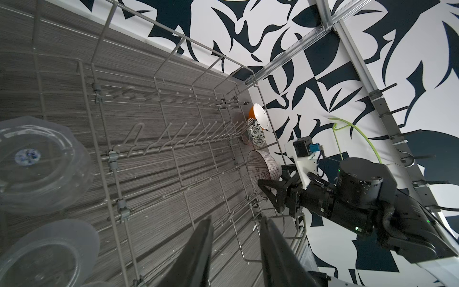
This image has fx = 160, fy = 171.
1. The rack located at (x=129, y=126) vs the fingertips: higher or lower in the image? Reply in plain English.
The rack located at (x=129, y=126) is higher in the image.
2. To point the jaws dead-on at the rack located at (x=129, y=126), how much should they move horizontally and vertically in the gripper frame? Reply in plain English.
The alignment correction needed for the rack located at (x=129, y=126) in the gripper frame is 21.2 centimeters left and 3.9 centimeters down.
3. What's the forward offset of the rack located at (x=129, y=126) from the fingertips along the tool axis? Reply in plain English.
Only counting the approach direction, the rack located at (x=129, y=126) is forward of the fingertip plane by 23.9 centimeters.
